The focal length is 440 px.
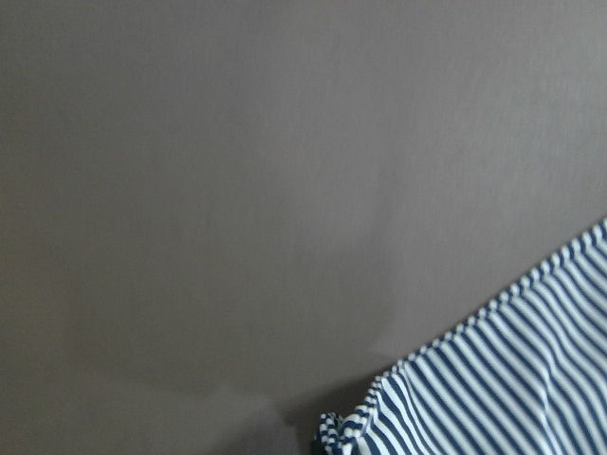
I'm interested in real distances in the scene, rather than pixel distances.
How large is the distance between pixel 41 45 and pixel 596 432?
0.941ft

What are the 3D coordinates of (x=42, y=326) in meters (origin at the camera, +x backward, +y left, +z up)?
(-0.171, 0.102, -0.038)

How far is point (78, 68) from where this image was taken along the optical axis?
0.176m

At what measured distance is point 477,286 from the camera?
0.197m

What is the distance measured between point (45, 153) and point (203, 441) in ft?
0.426

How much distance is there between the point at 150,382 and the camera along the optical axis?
175 mm

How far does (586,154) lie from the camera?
20.9cm

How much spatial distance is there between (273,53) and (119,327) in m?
0.130

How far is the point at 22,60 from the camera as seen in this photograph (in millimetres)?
174

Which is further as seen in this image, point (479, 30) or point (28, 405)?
point (479, 30)

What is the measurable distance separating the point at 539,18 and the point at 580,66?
31 millimetres

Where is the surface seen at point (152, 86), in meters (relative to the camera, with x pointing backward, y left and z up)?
(-0.180, 0.062, 0.059)

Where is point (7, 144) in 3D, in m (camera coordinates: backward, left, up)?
(-0.171, 0.116, 0.033)

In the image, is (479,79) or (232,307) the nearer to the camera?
(232,307)

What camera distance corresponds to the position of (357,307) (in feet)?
0.622

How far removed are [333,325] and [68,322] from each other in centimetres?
10.6

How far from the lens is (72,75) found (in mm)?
176

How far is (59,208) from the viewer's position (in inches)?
6.81

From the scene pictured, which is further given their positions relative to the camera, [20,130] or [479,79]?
[479,79]

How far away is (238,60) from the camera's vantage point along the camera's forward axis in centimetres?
18.6
